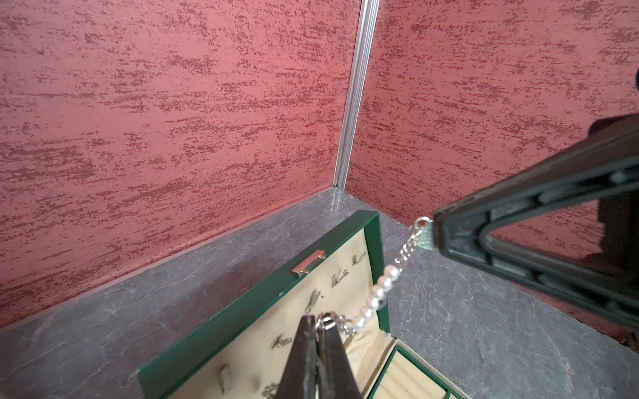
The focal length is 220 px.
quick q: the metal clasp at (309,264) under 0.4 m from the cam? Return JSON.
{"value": true}
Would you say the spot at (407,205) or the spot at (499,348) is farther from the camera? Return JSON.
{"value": "spot at (407,205)"}
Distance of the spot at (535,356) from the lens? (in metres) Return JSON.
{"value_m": 0.367}
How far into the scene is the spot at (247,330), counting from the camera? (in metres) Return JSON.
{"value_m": 0.160}
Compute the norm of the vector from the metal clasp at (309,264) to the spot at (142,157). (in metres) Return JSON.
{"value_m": 0.354}
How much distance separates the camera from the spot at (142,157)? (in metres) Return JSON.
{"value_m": 0.366}
